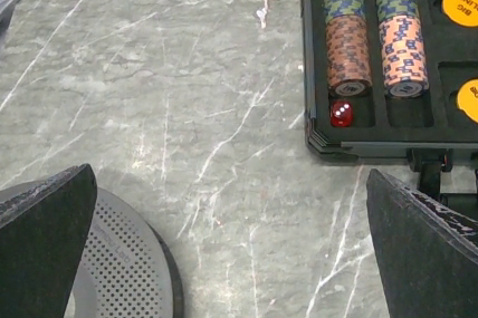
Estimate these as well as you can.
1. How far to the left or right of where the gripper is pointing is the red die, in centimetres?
right 8.6
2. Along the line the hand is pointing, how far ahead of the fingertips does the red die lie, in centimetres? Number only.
19.7
